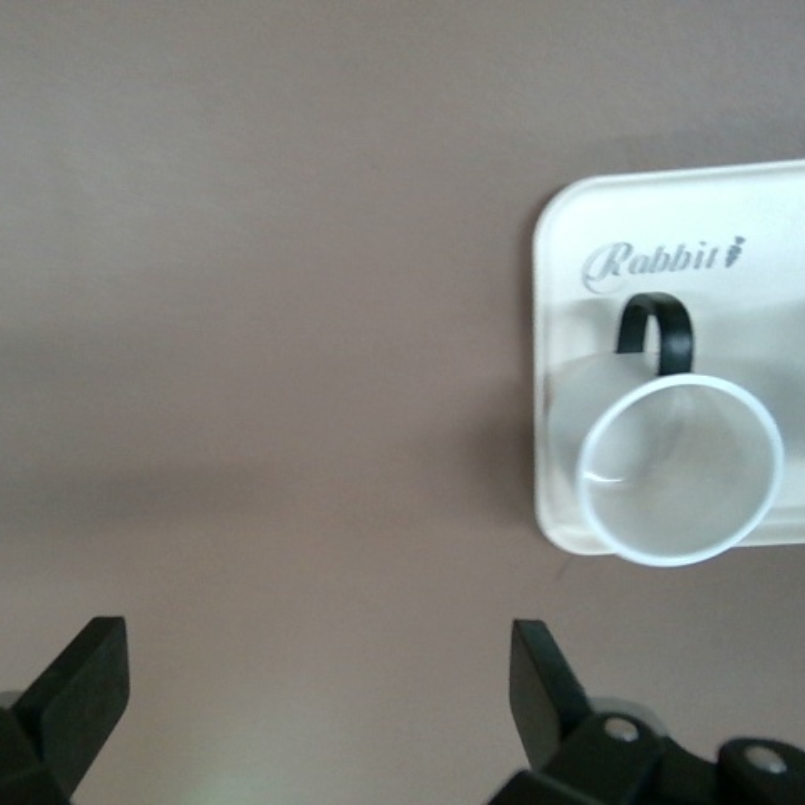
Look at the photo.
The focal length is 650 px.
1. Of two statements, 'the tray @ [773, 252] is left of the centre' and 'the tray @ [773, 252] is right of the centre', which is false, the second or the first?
the first
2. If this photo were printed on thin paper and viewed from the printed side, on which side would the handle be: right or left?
right
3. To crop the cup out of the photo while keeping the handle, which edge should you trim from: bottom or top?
bottom
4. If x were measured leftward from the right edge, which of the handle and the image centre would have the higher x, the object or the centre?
the centre
